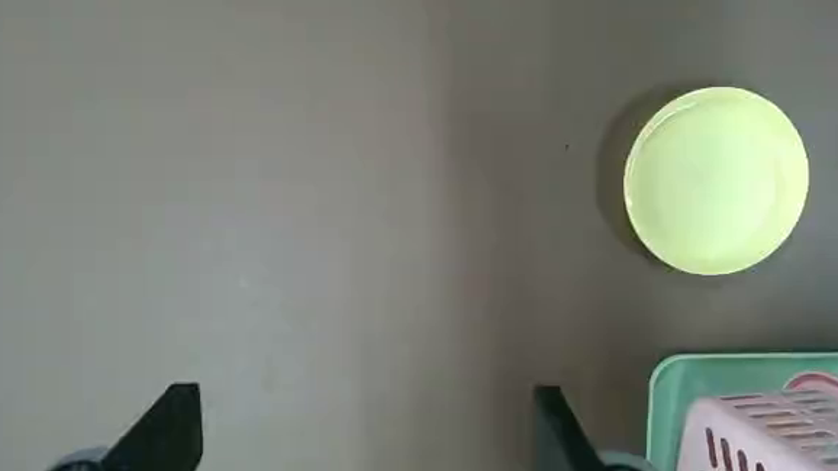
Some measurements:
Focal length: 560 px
| claw tip to the pink basket at x=789, y=442 distance (cm) | 40 |
